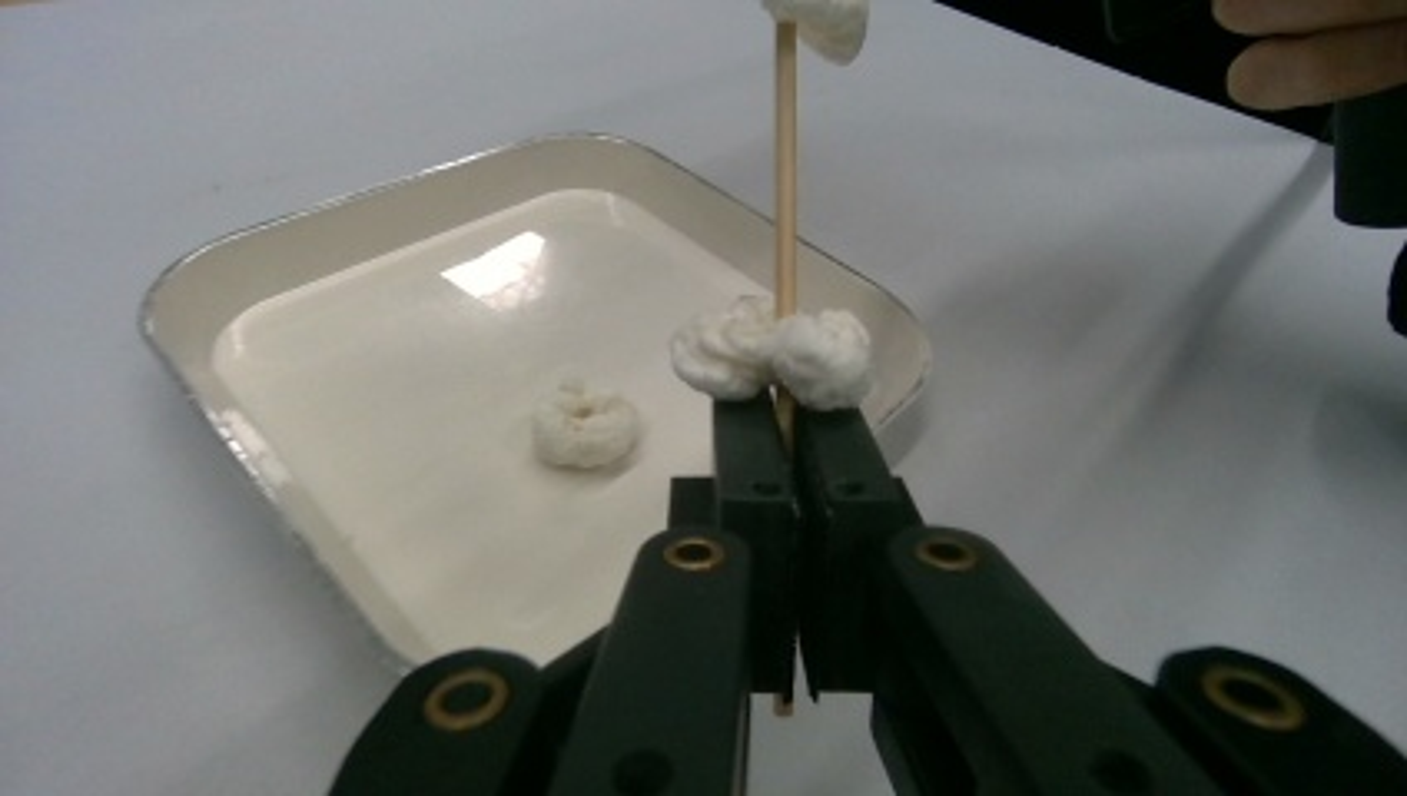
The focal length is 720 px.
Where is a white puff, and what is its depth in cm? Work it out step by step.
Position in the image: (582, 419)
Edge pixels: (532, 422), (638, 422)
Apparent span = 638 - 532 = 106 px
True span ≈ 2.4 cm
Depth = focal length × true span / apparent span = 720 × 2.4 / 106 = 16.3 cm
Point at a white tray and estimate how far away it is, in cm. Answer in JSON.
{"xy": [370, 326], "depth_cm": 19.0}
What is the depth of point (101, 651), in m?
0.128
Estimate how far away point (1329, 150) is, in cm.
35.9
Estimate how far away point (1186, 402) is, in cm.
21.1
